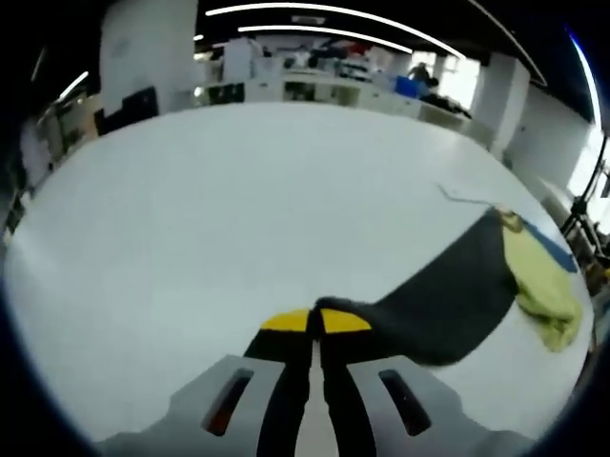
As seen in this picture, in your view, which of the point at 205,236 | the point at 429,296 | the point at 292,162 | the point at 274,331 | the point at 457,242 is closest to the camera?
the point at 274,331

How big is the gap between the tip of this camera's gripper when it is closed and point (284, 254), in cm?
7.9

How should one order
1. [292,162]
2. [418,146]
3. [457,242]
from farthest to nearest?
[418,146] → [292,162] → [457,242]

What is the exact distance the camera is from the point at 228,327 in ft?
0.449

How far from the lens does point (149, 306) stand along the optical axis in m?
0.132

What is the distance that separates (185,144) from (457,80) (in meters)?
5.620

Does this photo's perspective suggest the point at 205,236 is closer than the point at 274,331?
No

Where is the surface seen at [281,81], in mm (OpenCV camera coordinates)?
(-294, -1313, 1525)

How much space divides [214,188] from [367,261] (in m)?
0.224

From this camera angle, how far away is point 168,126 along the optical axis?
1.617 feet

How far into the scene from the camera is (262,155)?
339 mm

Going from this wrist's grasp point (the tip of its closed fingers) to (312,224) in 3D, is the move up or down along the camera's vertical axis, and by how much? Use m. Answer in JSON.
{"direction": "up", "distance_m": 0.050}

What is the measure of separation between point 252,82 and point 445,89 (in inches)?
189.58

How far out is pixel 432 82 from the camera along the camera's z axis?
266.1 centimetres

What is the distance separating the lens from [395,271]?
192 millimetres

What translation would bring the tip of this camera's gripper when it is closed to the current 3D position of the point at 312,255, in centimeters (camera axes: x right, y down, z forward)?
(0.1, -1.9, 7.4)

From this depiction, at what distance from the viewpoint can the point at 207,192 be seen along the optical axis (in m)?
0.254

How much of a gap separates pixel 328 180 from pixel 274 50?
5.721 m

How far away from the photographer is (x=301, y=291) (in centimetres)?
16.9

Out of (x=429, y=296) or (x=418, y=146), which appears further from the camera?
(x=418, y=146)

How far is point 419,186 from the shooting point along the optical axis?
0.321 meters

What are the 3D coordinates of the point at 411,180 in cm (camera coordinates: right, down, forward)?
(17.7, -7.8, 33.1)

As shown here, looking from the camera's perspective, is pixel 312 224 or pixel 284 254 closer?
pixel 284 254

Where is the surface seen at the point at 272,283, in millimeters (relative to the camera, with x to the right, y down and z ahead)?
(-37, 53, 172)

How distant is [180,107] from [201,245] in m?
2.248

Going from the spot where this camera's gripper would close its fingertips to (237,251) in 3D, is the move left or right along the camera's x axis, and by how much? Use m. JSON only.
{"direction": "left", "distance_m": 0.073}

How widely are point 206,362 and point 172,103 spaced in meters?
2.335
